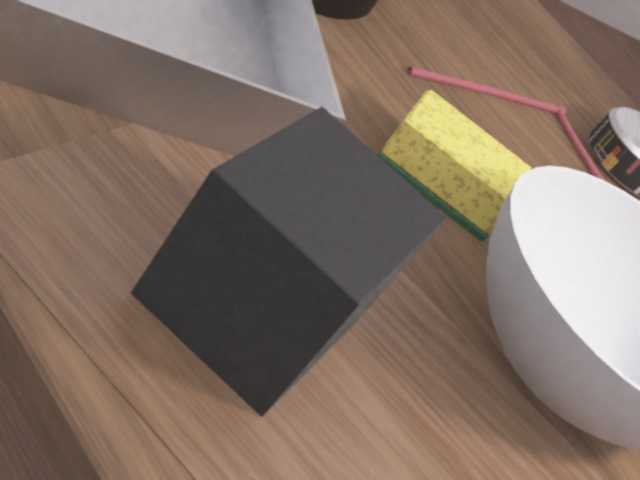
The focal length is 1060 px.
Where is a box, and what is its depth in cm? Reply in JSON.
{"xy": [284, 255], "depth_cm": 44.2}
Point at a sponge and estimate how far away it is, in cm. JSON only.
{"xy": [453, 164], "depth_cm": 67.4}
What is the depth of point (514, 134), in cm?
83.3
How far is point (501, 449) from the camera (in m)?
0.558
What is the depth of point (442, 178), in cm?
68.1
